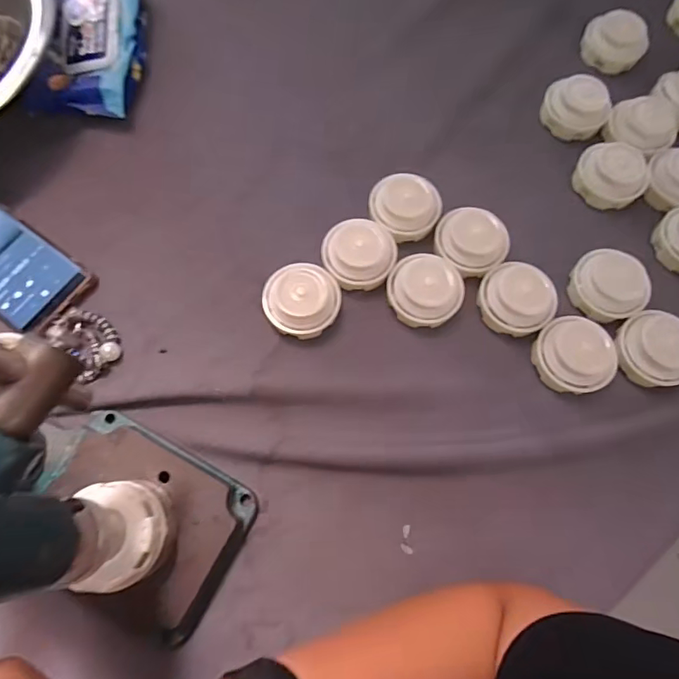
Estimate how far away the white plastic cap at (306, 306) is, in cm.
40.2
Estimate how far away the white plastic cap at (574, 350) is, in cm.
38.5
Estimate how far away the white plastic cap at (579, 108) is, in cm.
46.7
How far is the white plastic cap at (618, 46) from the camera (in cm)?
50.4
